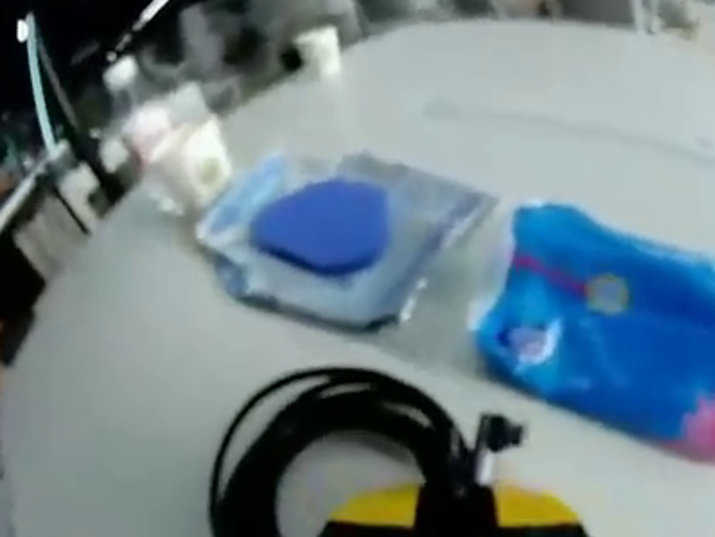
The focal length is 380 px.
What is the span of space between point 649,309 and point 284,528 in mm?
170

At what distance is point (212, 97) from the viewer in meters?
2.19

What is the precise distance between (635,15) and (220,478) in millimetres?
1881

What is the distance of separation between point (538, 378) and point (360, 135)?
11.43 inches

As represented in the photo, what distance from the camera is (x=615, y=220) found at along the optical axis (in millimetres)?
180

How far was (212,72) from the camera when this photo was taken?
3.92m

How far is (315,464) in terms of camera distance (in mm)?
141

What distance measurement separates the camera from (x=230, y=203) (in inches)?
11.50

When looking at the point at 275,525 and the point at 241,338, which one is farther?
the point at 241,338

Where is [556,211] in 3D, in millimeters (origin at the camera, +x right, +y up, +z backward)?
(73, 23, -128)

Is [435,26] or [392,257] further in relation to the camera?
[435,26]

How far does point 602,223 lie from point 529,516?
0.563 ft

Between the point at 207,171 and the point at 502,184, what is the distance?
229 millimetres

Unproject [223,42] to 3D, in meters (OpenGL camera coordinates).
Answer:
(-1.723, 2.653, -3.747)

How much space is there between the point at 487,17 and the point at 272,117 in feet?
5.59

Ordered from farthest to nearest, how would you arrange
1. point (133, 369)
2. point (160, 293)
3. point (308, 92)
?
point (308, 92) > point (160, 293) > point (133, 369)

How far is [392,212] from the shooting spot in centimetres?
22.4

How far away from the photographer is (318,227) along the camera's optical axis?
0.775ft

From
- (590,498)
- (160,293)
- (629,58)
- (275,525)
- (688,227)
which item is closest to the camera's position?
(590,498)

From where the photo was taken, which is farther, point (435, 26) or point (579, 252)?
point (435, 26)

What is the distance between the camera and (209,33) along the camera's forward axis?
3.65m

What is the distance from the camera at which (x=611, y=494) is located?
9.2cm

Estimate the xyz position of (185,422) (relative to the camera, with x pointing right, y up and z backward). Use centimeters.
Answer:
(-9.7, -7.7, -17.9)
